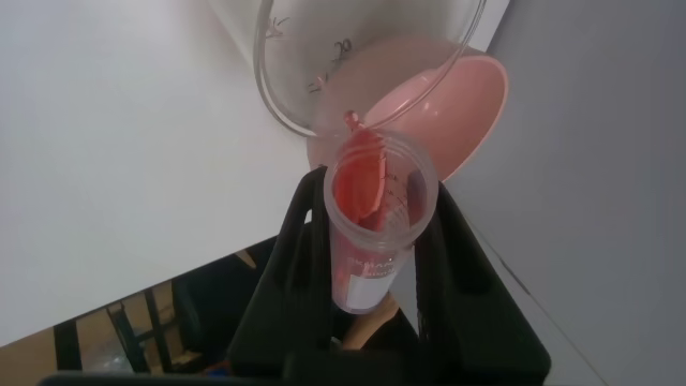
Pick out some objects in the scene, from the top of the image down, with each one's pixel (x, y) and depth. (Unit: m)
- clear measuring beaker: [313, 62]; 0.231 m
- pink plastic cup: [451, 121]; 0.287 m

